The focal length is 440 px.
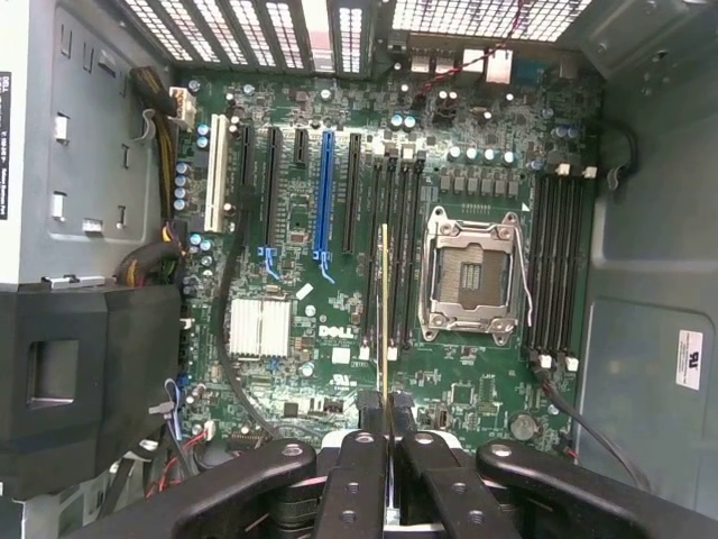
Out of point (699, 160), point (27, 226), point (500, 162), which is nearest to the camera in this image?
point (27, 226)

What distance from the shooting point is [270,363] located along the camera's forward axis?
343 mm

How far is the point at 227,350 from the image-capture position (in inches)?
13.46

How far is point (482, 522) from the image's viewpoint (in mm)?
73

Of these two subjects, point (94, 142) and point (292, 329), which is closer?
point (94, 142)

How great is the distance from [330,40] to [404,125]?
85mm

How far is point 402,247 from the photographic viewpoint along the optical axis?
339 mm

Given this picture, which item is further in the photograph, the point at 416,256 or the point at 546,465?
the point at 416,256

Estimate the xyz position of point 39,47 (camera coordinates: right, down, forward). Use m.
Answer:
(-0.146, -0.104, 0.200)

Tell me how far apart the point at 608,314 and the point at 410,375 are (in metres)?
0.151

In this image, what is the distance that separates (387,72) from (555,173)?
0.485 ft

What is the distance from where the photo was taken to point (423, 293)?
34.1cm

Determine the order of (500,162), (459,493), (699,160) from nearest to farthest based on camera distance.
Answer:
(459,493), (699,160), (500,162)

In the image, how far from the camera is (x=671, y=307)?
0.835 ft

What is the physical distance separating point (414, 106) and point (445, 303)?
15.1 centimetres

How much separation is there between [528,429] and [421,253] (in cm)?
16.1

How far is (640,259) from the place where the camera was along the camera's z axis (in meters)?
0.288

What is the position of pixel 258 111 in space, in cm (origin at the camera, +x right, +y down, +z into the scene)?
(-7.6, -12.5, 33.7)

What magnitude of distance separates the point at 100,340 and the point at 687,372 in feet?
1.022

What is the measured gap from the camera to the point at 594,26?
263 mm

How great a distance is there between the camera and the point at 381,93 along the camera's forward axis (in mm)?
338

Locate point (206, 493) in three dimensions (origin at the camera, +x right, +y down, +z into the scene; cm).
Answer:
(-2.9, 4.2, 8.3)

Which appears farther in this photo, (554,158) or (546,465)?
(554,158)
